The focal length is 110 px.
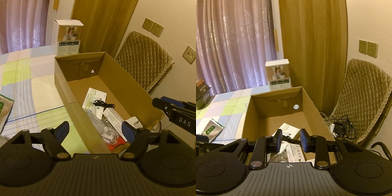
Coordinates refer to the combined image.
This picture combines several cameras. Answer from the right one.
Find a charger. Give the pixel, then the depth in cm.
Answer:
(338,128), 74.4 cm

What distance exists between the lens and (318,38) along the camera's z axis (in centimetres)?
67.7

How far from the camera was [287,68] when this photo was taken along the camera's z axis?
590mm

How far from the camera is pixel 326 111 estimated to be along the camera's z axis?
1.02 meters

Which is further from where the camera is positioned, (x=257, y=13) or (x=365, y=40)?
(x=257, y=13)

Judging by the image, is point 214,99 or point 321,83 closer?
point 214,99

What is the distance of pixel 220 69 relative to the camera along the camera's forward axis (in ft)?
4.30

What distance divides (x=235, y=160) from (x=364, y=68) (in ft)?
2.39

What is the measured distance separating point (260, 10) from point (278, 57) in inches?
28.40

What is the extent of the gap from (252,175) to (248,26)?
1.58 metres

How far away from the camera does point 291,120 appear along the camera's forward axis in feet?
1.54

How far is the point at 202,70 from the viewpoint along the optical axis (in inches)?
48.56

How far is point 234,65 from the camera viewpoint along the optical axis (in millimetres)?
1372

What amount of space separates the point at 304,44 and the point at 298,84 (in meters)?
0.29

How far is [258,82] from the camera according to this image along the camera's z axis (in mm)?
1597

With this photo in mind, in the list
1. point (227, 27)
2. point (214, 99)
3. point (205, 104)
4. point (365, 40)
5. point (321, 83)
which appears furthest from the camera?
point (227, 27)

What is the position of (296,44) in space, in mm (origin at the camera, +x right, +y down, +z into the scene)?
(19, -347, 674)

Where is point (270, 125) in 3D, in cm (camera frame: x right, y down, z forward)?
(-9.7, 11.3, 44.6)

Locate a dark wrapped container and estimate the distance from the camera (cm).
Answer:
(199, 95), 53.5 cm
